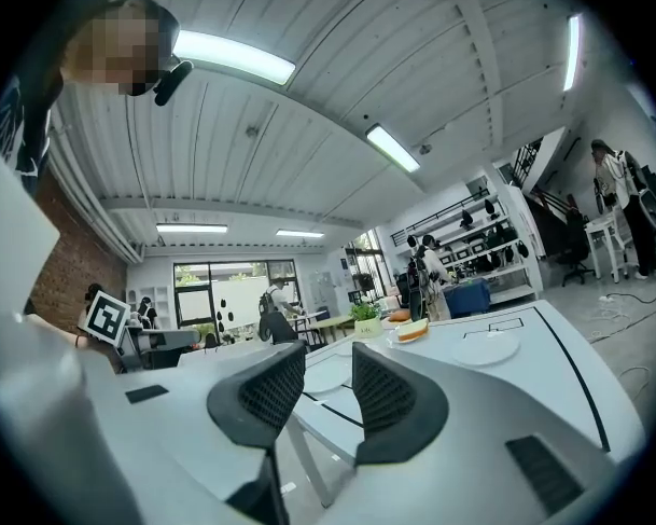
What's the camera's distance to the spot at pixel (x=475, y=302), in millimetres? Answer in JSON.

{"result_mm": 1648}

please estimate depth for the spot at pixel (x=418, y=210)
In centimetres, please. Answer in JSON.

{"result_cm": 657}

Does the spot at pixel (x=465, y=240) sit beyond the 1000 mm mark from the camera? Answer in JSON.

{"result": true}

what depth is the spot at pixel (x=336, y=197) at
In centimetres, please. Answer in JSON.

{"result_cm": 315}

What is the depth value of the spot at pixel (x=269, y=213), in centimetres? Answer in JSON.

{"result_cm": 288}

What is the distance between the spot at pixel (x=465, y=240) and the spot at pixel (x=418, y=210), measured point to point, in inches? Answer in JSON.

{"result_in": 187}

